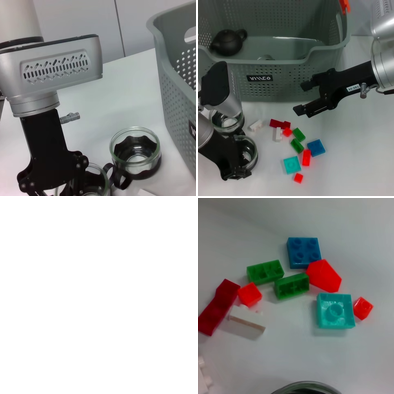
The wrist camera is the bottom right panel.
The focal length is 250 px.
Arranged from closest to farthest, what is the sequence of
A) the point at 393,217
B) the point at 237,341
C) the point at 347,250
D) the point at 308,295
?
the point at 237,341 < the point at 308,295 < the point at 347,250 < the point at 393,217

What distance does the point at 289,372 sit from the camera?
0.206 meters

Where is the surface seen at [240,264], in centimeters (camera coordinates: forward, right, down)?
(23.5, -5.3, -3.0)

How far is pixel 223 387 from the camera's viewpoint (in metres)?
0.189

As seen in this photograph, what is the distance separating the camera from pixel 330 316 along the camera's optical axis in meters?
0.226

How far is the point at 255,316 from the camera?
20.5cm

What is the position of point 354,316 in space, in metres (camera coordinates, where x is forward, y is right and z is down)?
(0.242, 0.056, 0.020)

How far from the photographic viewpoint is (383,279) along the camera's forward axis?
0.270 m

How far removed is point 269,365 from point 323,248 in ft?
0.441

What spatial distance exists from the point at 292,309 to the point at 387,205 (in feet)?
0.630

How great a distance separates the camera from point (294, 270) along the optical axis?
249 millimetres

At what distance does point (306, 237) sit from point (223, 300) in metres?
0.108

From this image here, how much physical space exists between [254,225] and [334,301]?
0.113 meters

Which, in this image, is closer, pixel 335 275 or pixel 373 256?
pixel 335 275

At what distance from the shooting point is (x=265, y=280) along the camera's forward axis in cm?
22.6

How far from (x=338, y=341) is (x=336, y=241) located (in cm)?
11.3

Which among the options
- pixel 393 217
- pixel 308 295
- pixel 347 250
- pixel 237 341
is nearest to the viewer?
pixel 237 341

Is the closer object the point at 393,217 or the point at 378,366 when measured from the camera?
the point at 378,366

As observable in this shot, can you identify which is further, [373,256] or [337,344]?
[373,256]

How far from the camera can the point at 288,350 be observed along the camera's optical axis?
0.702 feet

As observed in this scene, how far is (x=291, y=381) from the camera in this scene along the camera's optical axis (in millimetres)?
204

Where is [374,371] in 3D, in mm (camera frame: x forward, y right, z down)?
(226, 70, 67)

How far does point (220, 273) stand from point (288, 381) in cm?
11.3
